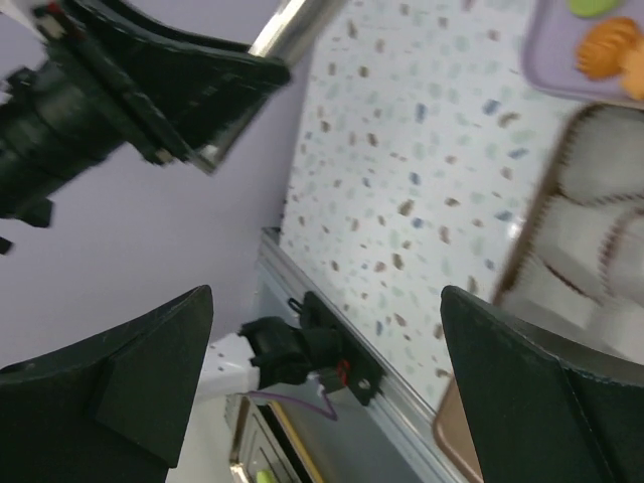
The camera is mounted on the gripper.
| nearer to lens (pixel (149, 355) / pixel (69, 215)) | Pixel (149, 355) |
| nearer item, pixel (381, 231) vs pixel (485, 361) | Pixel (485, 361) |
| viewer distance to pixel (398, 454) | 50.4 cm |
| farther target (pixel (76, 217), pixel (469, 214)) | Pixel (76, 217) |
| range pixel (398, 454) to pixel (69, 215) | 57.6 cm |
